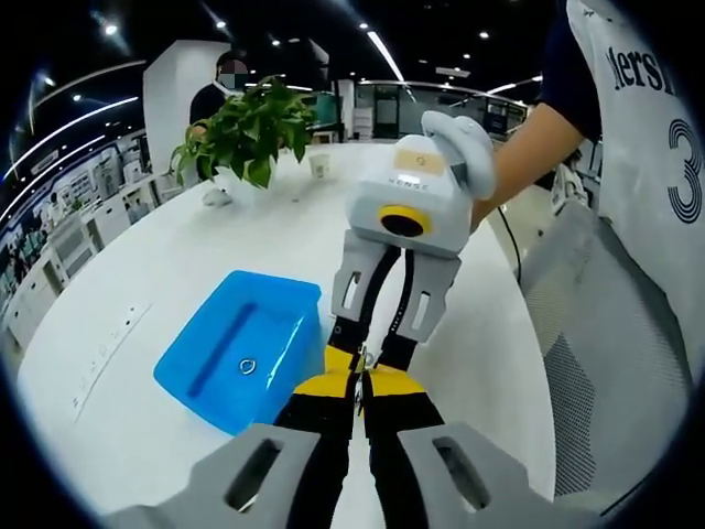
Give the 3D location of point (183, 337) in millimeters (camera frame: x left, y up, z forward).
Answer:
(173, -72, 178)

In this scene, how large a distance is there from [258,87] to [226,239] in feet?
1.270

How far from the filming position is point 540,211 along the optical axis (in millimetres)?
2620

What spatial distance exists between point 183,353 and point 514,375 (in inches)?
13.65

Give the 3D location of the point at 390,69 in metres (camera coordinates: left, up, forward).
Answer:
(-0.832, 4.764, 4.132)

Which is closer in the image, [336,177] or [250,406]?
[250,406]

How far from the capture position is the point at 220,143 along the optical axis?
1.337ft

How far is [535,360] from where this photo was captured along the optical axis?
0.194 metres

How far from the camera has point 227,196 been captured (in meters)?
0.599

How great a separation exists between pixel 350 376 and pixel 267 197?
2.041 ft

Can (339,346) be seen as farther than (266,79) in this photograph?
No

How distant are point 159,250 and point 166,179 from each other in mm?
2514

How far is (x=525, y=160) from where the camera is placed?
0.168 meters

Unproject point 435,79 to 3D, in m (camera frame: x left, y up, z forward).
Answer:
(-1.994, 4.667, 4.205)

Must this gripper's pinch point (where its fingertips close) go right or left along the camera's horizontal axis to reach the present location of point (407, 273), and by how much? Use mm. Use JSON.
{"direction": "right", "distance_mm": 33}

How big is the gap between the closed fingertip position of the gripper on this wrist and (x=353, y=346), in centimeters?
3.5

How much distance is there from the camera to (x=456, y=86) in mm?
4169

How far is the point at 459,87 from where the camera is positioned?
416.0cm

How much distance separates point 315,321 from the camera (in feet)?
0.788

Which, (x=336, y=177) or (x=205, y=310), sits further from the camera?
(x=336, y=177)

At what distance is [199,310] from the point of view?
0.666ft

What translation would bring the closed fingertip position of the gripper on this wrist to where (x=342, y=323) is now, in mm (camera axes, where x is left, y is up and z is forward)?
(13, 19, 40)

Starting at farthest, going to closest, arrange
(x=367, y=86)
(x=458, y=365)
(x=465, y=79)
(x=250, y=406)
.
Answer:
1. (x=367, y=86)
2. (x=465, y=79)
3. (x=458, y=365)
4. (x=250, y=406)

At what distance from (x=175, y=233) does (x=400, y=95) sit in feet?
20.663

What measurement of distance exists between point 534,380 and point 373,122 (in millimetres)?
6549

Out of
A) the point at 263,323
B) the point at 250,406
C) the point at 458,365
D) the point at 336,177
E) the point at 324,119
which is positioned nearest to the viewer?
the point at 250,406

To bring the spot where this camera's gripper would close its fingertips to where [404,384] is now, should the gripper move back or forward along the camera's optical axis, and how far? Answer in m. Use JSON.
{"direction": "back", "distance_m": 0.023}
